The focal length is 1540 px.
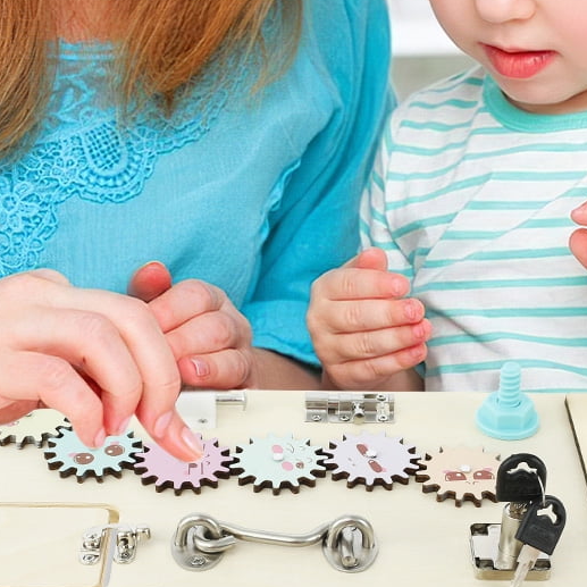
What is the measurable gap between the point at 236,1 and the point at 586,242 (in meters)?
0.36

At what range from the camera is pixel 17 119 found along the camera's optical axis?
46.1 inches

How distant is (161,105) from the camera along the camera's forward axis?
4.06 feet

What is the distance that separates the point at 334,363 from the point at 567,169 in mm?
247

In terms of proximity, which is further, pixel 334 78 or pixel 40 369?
pixel 334 78

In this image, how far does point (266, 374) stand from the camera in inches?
48.7

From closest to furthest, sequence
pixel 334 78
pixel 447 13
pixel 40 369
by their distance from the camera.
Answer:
pixel 40 369
pixel 447 13
pixel 334 78

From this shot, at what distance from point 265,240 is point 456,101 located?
0.20 meters

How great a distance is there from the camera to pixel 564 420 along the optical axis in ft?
3.07

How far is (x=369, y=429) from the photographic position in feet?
3.03

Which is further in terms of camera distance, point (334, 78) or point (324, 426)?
point (334, 78)

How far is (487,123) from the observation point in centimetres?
128

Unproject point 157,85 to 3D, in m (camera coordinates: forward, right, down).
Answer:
(1.22, -0.11, -0.17)

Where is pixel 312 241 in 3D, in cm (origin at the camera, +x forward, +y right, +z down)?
(138, 2, -5)

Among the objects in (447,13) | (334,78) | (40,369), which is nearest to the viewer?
(40,369)

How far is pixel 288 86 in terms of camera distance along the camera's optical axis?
129 centimetres

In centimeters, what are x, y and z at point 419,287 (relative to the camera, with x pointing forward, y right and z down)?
(128, 10, 0)

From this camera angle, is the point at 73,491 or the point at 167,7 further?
the point at 167,7

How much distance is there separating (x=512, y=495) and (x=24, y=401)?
0.27 m

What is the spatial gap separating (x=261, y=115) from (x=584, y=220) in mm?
342

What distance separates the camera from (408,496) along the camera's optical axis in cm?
85

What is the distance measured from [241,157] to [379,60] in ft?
0.70

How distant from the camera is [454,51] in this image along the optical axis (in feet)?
10.3
